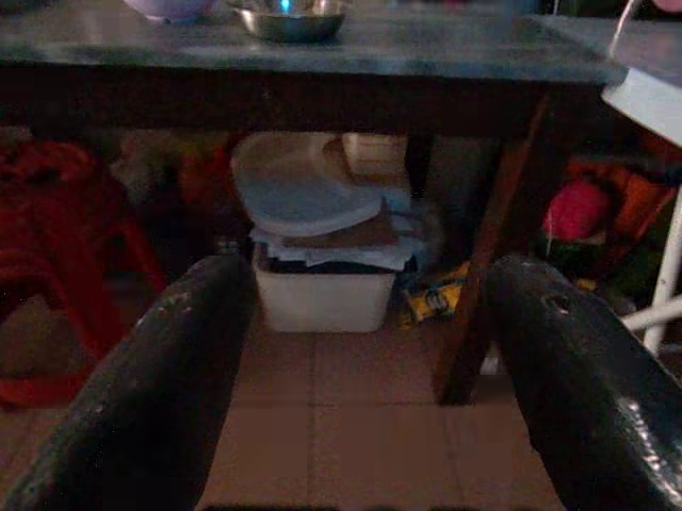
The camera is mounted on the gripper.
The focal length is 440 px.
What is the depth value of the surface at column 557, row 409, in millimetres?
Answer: 67 mm
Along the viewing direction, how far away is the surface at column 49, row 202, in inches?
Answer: 22.4 in
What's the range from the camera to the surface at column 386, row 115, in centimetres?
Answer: 47.3 cm
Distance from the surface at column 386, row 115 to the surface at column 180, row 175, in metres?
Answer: 0.665 m
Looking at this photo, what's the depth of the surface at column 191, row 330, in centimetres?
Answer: 6.8 cm
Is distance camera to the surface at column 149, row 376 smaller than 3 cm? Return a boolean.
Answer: false
